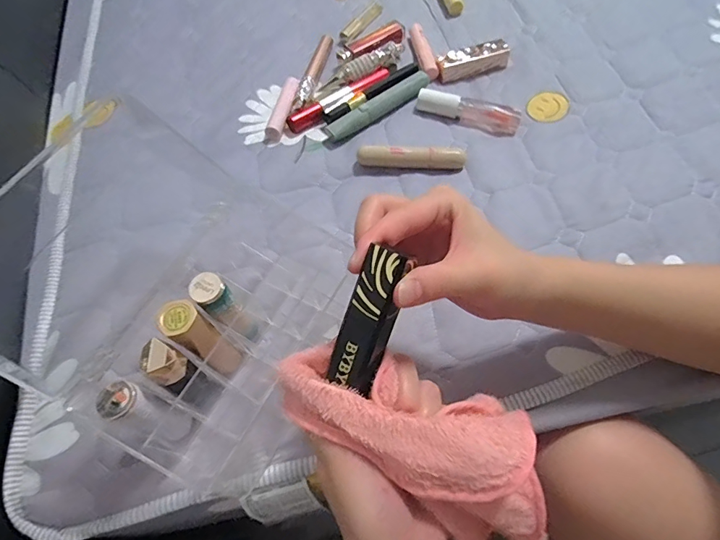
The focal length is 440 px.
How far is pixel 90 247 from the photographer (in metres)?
0.413

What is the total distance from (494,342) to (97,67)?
0.563 m

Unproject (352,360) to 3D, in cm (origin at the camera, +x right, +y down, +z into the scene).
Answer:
(-0.4, 4.3, 20.9)

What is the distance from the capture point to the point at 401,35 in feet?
1.705

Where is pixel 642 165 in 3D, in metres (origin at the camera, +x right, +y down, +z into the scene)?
(0.262, -0.097, 0.406)

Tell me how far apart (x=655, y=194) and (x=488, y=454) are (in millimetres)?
320

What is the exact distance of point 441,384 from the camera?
0.331 m

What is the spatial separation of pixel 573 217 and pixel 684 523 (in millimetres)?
247

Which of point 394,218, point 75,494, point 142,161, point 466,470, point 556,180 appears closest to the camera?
point 466,470

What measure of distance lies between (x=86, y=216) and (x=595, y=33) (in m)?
0.587

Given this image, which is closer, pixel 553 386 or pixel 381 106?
pixel 553 386

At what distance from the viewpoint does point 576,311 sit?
0.269 m

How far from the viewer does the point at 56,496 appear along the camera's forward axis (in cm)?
32.2

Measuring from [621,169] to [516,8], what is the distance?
10.71 inches

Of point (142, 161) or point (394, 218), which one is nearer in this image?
point (394, 218)

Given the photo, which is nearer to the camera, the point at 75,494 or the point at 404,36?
the point at 75,494

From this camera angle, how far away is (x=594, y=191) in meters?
0.396

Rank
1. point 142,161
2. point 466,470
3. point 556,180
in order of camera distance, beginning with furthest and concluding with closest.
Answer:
1. point 142,161
2. point 556,180
3. point 466,470

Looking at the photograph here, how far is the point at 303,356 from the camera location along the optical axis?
237mm

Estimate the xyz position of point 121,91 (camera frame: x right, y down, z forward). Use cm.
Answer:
(-27.5, -20.6, 51.7)

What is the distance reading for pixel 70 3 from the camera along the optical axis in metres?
0.629

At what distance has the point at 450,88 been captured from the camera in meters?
0.493

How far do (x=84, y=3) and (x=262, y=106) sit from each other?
36.0cm
